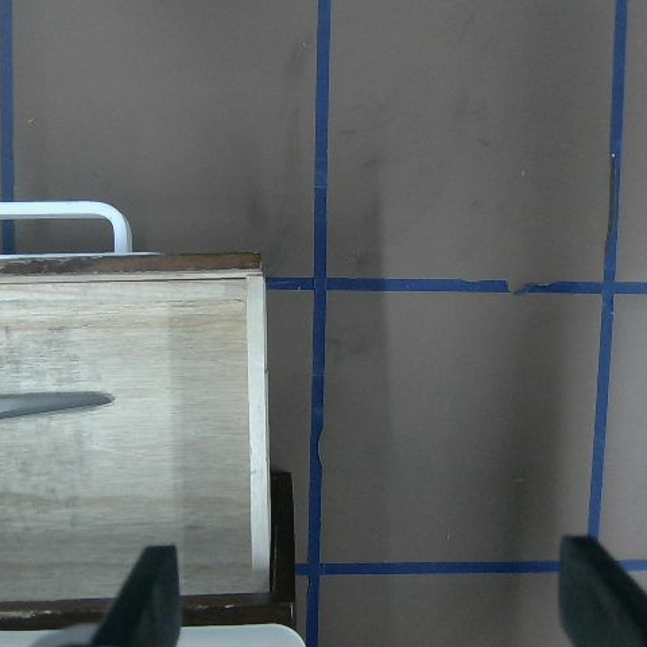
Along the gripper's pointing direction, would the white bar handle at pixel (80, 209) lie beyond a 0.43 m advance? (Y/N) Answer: N.
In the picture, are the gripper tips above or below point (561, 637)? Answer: Above.
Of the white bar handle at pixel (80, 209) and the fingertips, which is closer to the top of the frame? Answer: The white bar handle at pixel (80, 209).
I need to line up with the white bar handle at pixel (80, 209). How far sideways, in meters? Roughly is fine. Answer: 0.15 m to the left.
